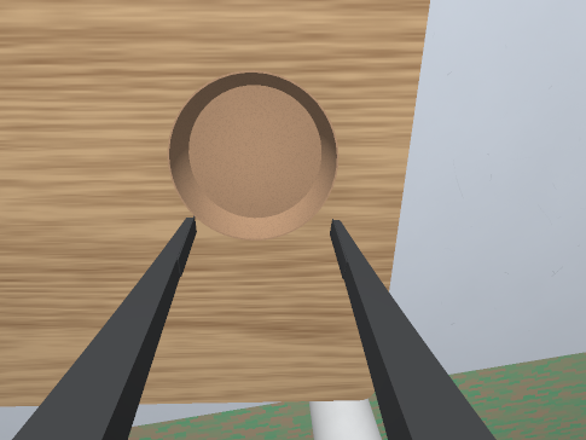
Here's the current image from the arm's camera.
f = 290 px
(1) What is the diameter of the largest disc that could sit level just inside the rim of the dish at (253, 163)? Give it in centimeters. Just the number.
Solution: 10.8
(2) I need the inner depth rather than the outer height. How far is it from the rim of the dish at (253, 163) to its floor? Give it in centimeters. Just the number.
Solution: 2.7
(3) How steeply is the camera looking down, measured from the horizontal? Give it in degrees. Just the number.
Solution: 67
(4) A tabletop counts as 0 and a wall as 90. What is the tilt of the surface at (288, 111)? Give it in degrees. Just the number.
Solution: 0
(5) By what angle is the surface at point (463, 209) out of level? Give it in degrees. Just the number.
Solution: 0
